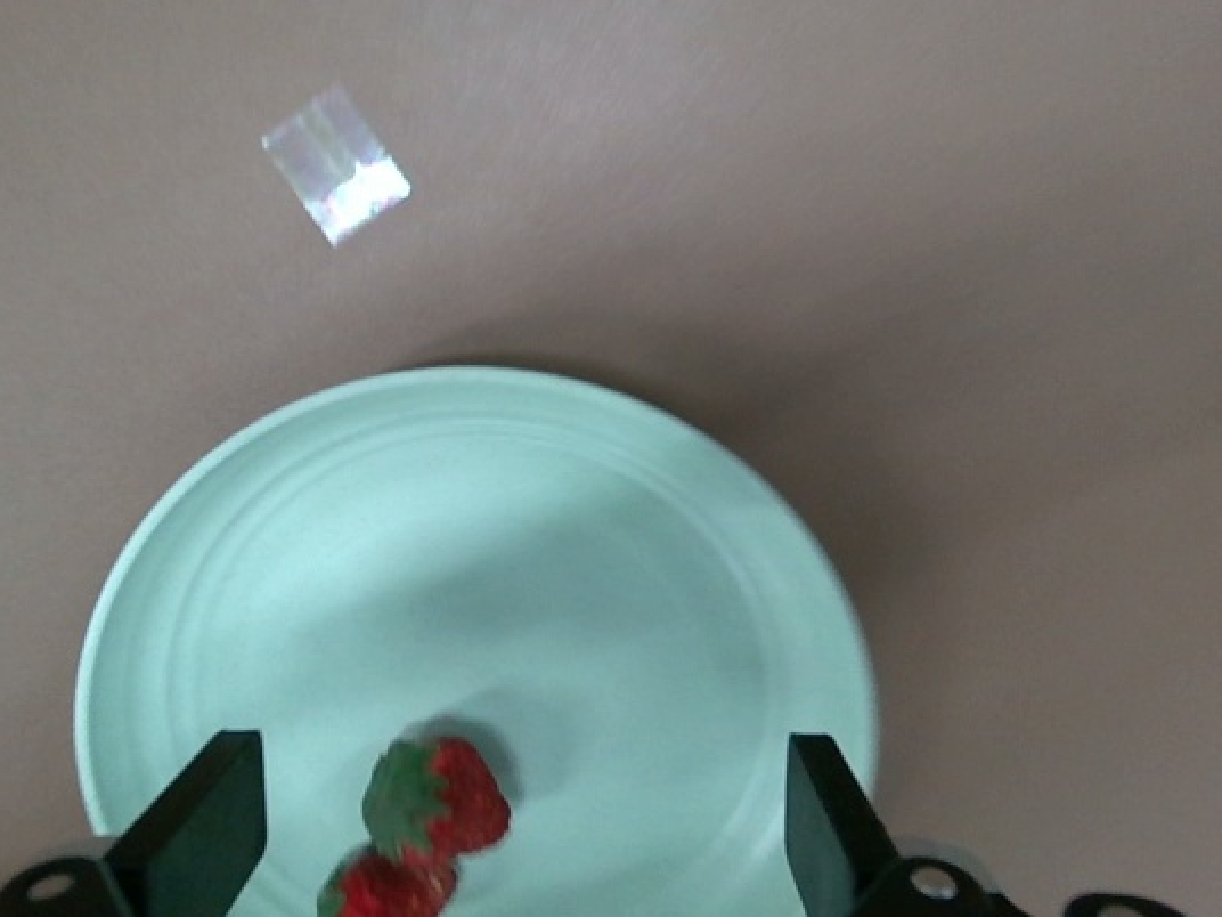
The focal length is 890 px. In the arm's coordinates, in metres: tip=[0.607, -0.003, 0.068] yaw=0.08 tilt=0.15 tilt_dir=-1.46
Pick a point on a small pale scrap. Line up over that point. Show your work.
Small pale scrap: at (327, 151)
Going straight down, the gripper lands at: (543, 589)
Offset right in the picture: about -0.049 m
Offset up in the picture: about 0.112 m
Picture right, in the arm's axes = (cos(yaw), sin(yaw)) = (cos(0.08), sin(0.08)) = (0.997, 0.080)
Picture up, in the arm's axes = (-sin(yaw), cos(yaw)) = (-0.080, 0.997)
Move = offset right * picture right + offset up * picture up = -0.049 * (0.997, 0.080) + 0.112 * (-0.080, 0.997) = (-0.058, 0.108) m
New position = tip + move = (0.607, -0.003) + (-0.058, 0.108) = (0.549, 0.105) m
Distance to move = sqrt((-0.058)^2 + 0.108^2) = 0.123 m
Lined up before moving (within 0.02 m)? 0.123 >= 0.02, so no
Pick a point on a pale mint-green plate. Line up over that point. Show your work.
Pale mint-green plate: at (514, 555)
Going straight down, the gripper lands at: (543, 589)
Offset right in the picture: about -0.007 m
Offset up in the picture: about 0.010 m
Picture right, in the arm's axes = (cos(yaw), sin(yaw)) = (cos(0.08), sin(0.08)) = (0.997, 0.080)
Picture up, in the arm's axes = (-sin(yaw), cos(yaw)) = (-0.080, 0.997)
Move = offset right * picture right + offset up * picture up = -0.007 * (0.997, 0.080) + 0.010 * (-0.080, 0.997) = (-0.008, 0.009) m
New position = tip + move = (0.607, -0.003) + (-0.008, 0.009) = (0.599, 0.006) m
Distance to move = sqrt((-0.008)^2 + 0.009^2) = 0.012 m
Lined up before moving (within 0.02 m)? 0.012 < 0.02, so yes
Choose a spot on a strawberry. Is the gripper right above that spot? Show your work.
Strawberry: at (436, 806)
Going straight down, the gripper lands at: (543, 589)
Offset right in the picture: about -0.028 m
Offset up in the picture: about -0.049 m
Picture right, in the arm's axes = (cos(yaw), sin(yaw)) = (cos(0.08), sin(0.08)) = (0.997, 0.080)
Picture up, in the arm's axes = (-sin(yaw), cos(yaw)) = (-0.080, 0.997)
Move = offset right * picture right + offset up * picture up = -0.028 * (0.997, 0.080) + (-0.049) * (-0.080, 0.997) = (-0.024, -0.051) m
New position = tip + move = (0.607, -0.003) + (-0.024, -0.051) = (0.583, -0.054) m
Distance to move = sqrt((-0.024)^2 + (-0.051)^2) = 0.056 m
Lined up (within 0.02 m)? 0.056 >= 0.02, so no
